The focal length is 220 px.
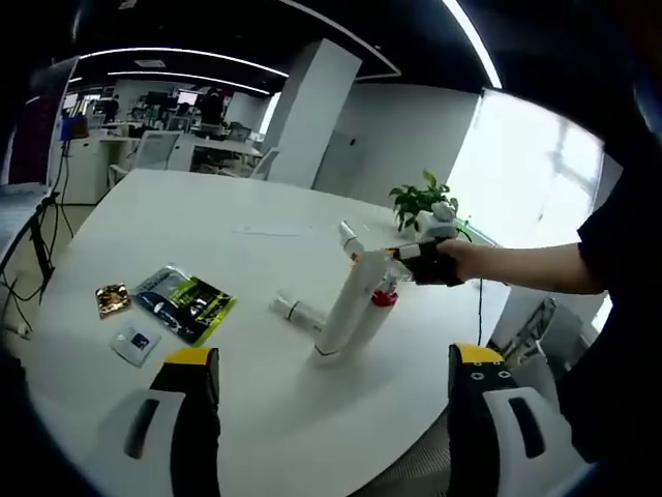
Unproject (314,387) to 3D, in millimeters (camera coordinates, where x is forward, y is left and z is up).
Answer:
(247, 27, -183)

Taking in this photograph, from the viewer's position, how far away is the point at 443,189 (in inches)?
41.57

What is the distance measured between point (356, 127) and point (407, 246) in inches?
150.34

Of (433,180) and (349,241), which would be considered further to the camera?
(433,180)

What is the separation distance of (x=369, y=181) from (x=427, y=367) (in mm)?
3216

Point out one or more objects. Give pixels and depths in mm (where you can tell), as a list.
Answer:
- small white sachet [134, 343]
- potted plant [420, 202]: 999 mm
- gold packet [109, 298]
- tall white tube [347, 303]: 233 mm
- green packet [187, 300]: 278 mm

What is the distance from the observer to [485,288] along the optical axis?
2.954 ft

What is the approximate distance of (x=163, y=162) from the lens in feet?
4.321

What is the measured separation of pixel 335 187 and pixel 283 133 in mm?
1515

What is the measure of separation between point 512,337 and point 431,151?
2485mm

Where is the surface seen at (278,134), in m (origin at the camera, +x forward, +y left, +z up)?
(2.603, 0.764, 1.543)

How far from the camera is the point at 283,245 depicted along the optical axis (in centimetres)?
55.7

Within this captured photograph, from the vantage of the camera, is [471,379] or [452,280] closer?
[471,379]

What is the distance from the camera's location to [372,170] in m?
3.230

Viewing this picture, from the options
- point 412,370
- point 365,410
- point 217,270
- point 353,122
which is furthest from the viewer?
point 353,122

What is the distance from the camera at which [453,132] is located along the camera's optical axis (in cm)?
222.0

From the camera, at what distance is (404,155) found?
9.174 feet

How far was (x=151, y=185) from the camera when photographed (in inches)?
22.30
